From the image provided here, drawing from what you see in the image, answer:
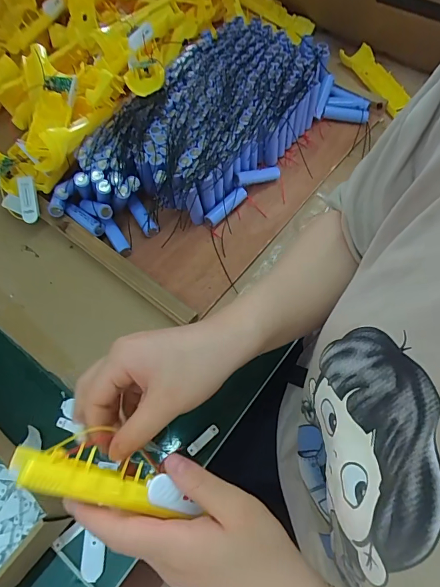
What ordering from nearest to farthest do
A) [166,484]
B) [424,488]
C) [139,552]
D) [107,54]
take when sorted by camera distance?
[424,488] → [139,552] → [166,484] → [107,54]

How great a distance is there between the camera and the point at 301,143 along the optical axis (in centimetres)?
57.3

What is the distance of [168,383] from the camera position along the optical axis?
0.846 ft

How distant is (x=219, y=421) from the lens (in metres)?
0.403

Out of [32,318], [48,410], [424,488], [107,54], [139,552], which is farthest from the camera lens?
[107,54]

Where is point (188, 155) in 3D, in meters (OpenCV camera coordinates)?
(-0.039, -0.171, 0.474)

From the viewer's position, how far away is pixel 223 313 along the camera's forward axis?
0.310m

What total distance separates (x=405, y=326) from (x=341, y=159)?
0.408 m

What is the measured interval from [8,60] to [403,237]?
62.5cm

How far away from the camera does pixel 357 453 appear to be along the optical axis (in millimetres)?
245

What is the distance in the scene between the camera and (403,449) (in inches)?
8.32

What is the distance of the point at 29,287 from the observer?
18.63 inches

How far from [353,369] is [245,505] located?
0.115 m

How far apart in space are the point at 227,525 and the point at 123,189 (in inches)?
14.48

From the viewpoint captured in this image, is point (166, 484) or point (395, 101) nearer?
point (166, 484)

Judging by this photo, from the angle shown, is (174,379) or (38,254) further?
(38,254)

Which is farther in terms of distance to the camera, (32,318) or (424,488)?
(32,318)

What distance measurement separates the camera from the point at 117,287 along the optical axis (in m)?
0.476

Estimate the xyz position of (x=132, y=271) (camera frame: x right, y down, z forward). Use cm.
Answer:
(-10.4, -2.7, 45.6)

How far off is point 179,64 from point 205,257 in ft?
0.974

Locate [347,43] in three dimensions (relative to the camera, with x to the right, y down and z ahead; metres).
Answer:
(0.229, -0.447, 0.686)

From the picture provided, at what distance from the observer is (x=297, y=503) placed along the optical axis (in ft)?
1.321

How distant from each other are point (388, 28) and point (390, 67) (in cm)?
8.3
